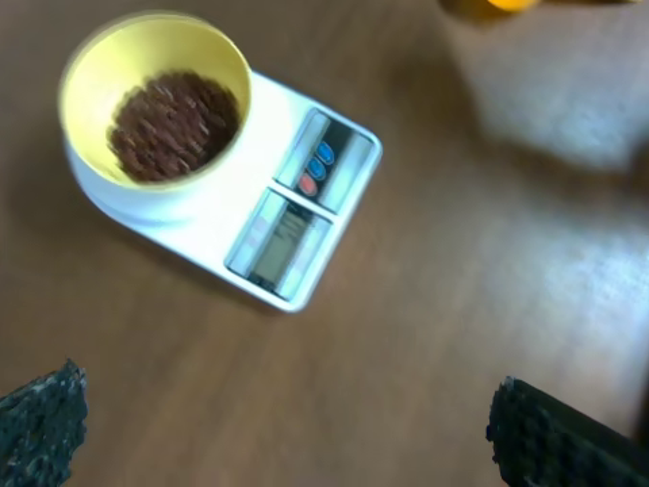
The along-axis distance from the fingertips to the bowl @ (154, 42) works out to twenty-six centimetres.
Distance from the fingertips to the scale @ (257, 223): twenty-three centimetres.
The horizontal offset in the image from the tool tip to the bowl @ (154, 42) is ten centimetres left.
